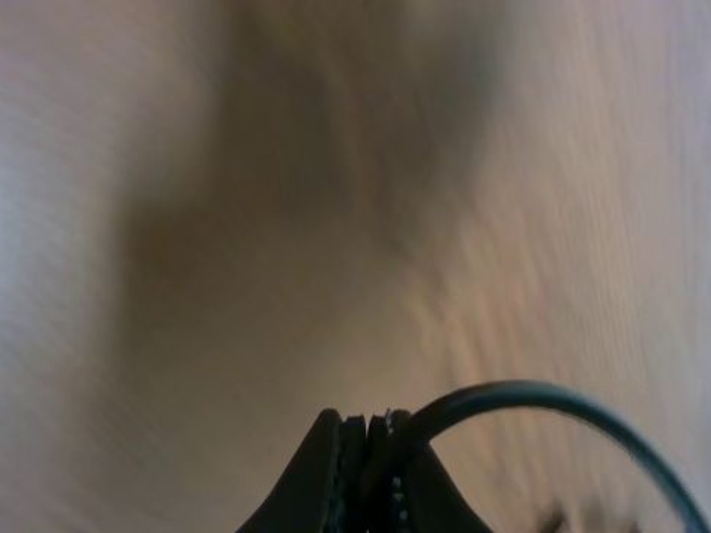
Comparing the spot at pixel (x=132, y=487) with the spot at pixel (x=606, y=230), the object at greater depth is the spot at pixel (x=606, y=230).
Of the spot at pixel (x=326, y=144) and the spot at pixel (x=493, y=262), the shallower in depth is the spot at pixel (x=326, y=144).
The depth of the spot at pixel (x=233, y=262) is 15 cm.
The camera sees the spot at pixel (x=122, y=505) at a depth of 15 cm.
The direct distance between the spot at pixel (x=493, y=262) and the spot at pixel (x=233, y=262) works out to 12 cm.
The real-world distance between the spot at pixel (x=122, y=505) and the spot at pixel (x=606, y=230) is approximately 25 cm.
